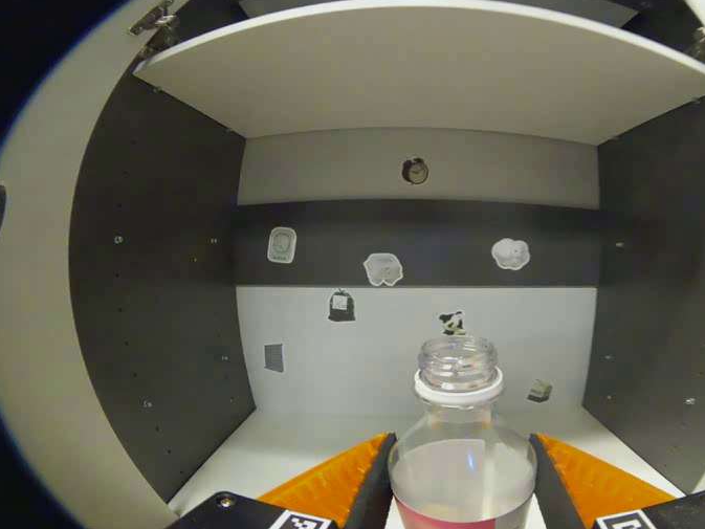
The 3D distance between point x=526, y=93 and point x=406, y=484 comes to 356 millimeters.
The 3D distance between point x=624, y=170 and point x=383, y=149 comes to 297 millimeters.
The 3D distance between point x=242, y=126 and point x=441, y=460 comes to 454 millimeters.
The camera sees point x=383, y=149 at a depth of 401 millimeters.
